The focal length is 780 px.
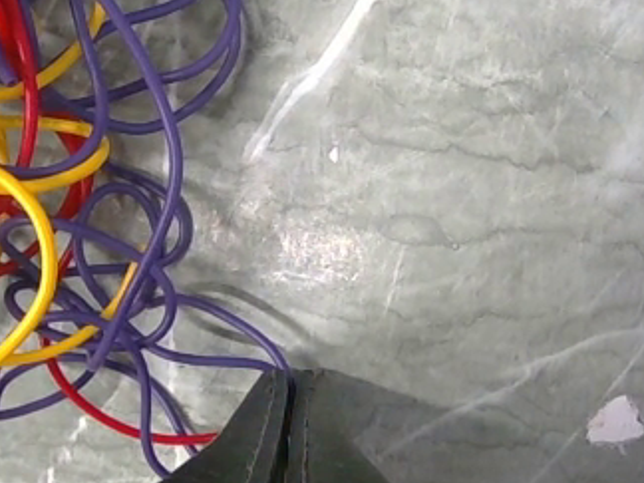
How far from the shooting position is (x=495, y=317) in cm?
13.8

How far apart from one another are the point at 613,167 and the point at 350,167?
44 mm

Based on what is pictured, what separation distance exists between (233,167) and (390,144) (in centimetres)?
3.0

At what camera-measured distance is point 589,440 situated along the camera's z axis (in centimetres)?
13.7

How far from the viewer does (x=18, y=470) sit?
172 mm

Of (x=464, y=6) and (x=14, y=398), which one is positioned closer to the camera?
(x=464, y=6)

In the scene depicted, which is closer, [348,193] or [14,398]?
[348,193]

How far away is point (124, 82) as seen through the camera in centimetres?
14.9

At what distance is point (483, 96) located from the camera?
0.132m

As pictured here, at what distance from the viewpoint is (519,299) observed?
0.136 metres

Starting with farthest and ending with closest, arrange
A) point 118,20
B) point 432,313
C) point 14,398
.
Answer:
point 14,398 → point 432,313 → point 118,20

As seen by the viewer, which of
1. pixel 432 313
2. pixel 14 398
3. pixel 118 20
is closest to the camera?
pixel 118 20

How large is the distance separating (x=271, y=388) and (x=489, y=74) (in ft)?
0.210

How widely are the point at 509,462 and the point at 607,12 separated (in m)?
0.079

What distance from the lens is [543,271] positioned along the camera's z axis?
13.4 centimetres

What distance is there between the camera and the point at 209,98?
0.143 metres

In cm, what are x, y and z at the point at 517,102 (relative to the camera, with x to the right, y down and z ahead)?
(3.3, -2.3, 13.1)

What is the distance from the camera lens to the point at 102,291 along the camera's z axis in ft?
0.512

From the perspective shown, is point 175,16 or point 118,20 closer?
point 118,20

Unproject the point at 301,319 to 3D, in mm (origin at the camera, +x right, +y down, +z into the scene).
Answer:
(-4, 15, 148)

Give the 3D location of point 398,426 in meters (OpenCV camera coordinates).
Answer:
(0.015, 0.035, 0.146)

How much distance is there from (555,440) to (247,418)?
2.32 inches
